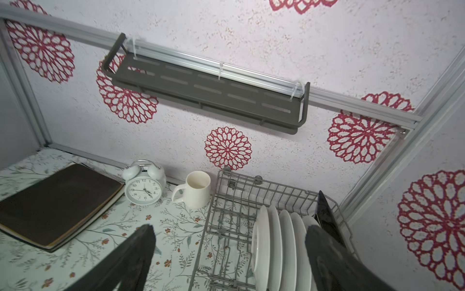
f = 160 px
1. Tell me the end-effector-frame translation to the dish rack at (221, 265).
0.025 metres left, then 0.373 metres down, then 0.187 metres forward
2. Horizontal alignment with the small round white plate at (260, 234) requires moving which way, left or right?
right
3. how far is the small round white plate at (260, 234) in front of gripper along the direction its pointing
about 0.178 metres
